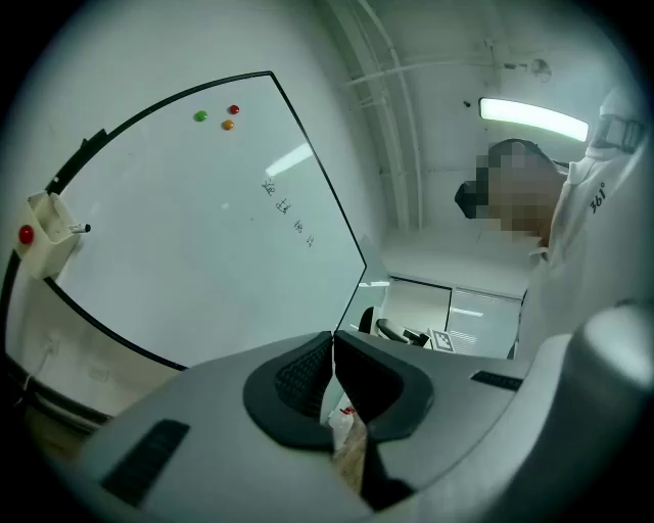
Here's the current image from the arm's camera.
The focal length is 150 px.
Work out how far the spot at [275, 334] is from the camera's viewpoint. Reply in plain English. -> The distance from the camera to the spot at [275, 334] is 536 mm.
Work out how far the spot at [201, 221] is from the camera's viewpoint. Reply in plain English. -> The distance from the camera to the spot at [201, 221] is 319 mm.
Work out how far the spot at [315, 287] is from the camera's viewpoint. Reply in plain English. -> The distance from the camera to the spot at [315, 287] is 701 mm.
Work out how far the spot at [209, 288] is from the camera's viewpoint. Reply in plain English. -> The distance from the camera to the spot at [209, 288] is 351 mm.
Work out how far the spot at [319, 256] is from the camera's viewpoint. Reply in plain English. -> The distance from the camera to the spot at [319, 256] is 698 mm.
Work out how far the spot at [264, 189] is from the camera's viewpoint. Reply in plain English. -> The distance from the camera to the spot at [264, 189] is 445 mm.
